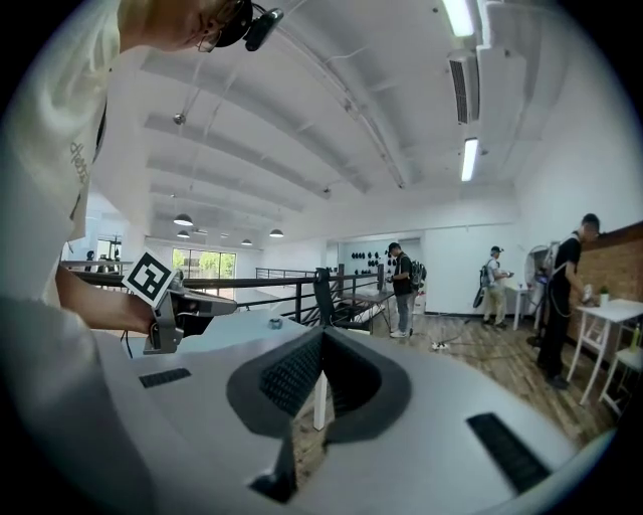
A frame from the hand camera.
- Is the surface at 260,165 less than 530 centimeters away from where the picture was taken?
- yes
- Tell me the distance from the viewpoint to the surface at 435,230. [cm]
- about 319.3 centimeters
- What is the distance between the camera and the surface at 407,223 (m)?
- about 3.639 meters
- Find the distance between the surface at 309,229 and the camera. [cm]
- about 596.0 centimeters
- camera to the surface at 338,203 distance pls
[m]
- about 5.196 meters
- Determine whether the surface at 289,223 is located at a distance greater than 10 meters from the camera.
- no
